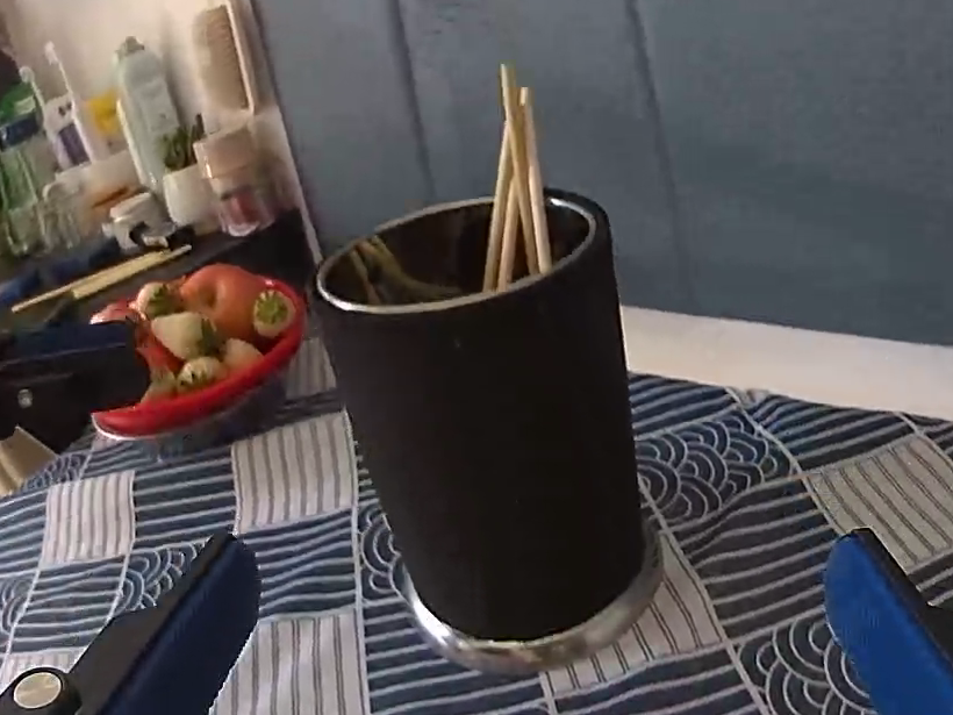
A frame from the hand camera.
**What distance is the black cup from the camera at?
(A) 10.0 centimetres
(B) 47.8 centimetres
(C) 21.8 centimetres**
C

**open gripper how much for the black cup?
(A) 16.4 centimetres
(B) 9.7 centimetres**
B

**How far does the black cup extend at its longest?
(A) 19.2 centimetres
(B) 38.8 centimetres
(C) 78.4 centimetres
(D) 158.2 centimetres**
A

